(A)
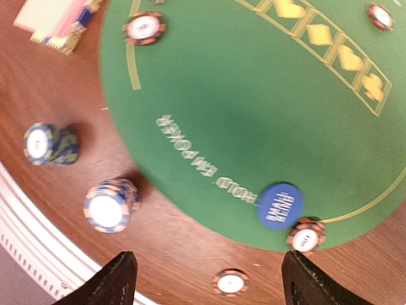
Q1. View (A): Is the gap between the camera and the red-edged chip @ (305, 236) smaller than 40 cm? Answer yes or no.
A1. Yes

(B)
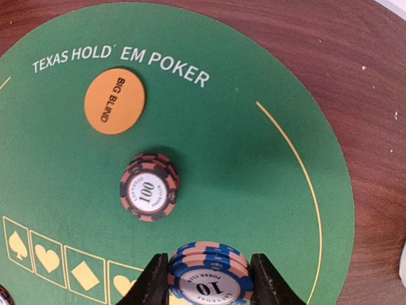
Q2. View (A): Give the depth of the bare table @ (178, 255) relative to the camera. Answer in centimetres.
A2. Roughly 21.2 cm

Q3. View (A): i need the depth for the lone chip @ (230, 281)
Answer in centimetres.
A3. Roughly 21.1 cm

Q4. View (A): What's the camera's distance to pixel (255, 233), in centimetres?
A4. Roughly 20.8 cm

